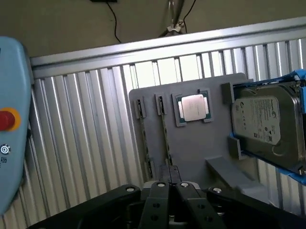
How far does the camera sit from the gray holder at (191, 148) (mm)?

336 millimeters from the camera.

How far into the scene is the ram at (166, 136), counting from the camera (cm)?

It's roughly 32.7 centimeters from the lens.

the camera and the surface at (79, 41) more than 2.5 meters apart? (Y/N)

N.

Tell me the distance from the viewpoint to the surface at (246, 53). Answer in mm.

Somewhere near 334 millimeters.

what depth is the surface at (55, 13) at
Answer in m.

1.125 meters from the camera.

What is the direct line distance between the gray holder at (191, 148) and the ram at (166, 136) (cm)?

Best guess: 5.2 centimeters.

